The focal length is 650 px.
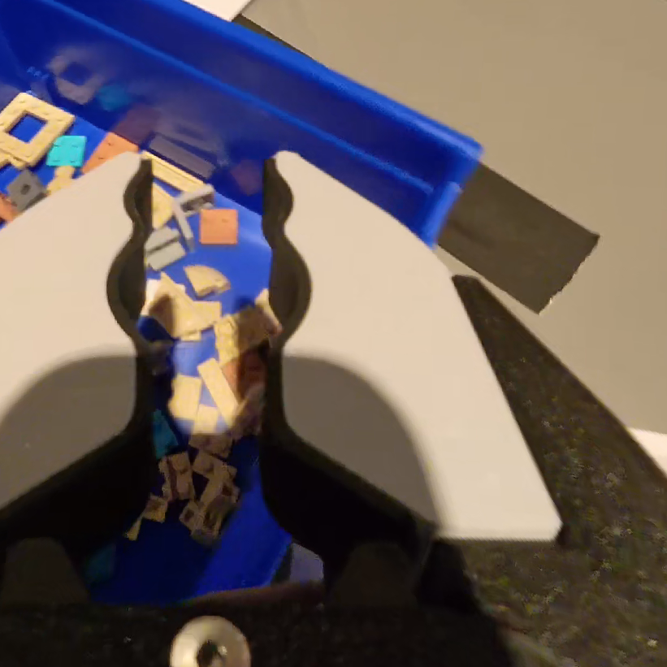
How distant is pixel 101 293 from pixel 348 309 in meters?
0.034

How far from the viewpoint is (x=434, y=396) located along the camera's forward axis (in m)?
0.083

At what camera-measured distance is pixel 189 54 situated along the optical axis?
208mm

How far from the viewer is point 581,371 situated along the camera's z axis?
0.294 m

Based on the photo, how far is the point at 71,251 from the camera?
0.300 ft

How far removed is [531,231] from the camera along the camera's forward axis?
30.6 cm

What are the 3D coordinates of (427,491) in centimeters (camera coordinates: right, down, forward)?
(0.8, 1.5, 7.3)

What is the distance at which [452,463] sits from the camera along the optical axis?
0.250 feet

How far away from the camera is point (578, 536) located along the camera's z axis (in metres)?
0.073

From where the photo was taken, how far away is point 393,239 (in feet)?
0.344

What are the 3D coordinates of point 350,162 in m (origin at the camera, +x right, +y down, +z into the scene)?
(0.005, -0.061, 0.224)

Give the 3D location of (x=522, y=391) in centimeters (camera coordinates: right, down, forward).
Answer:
(2.1, 0.5, 8.6)

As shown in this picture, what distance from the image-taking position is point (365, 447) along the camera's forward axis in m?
0.076
